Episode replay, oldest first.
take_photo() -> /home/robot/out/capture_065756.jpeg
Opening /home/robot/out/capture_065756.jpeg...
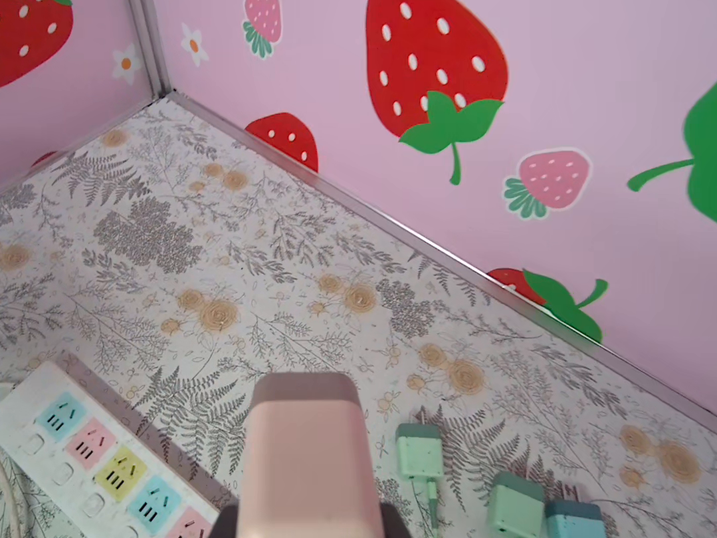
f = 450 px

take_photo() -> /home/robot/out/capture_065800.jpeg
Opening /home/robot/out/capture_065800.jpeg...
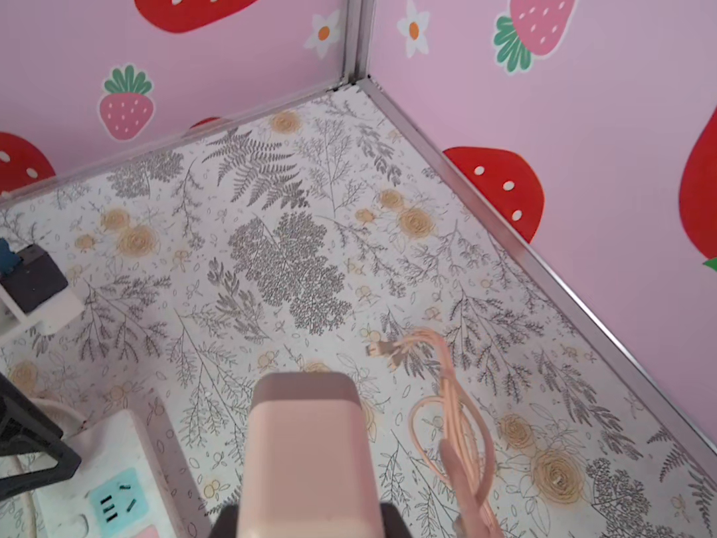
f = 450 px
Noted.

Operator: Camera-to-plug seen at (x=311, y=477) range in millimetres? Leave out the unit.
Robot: 82
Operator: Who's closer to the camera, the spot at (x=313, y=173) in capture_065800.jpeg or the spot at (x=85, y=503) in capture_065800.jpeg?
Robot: spot at (x=85, y=503) in capture_065800.jpeg
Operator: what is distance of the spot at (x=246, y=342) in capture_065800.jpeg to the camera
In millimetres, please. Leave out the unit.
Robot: 409
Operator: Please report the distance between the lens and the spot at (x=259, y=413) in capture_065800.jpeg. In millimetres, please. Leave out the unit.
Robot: 96
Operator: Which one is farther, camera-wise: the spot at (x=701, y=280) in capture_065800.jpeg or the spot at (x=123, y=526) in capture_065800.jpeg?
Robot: spot at (x=701, y=280) in capture_065800.jpeg
